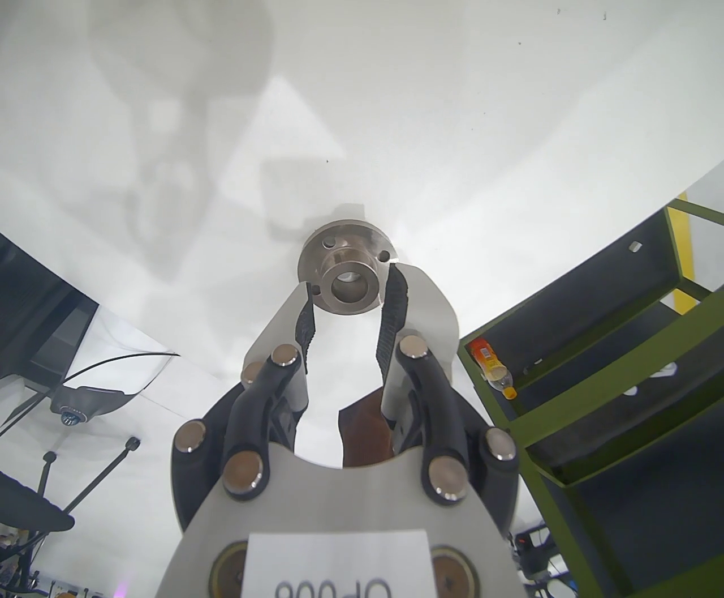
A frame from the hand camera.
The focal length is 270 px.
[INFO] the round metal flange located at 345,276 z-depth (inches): 5
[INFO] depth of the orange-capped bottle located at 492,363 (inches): 32
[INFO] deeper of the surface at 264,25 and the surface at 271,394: surface at 264,25
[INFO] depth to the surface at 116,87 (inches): 4
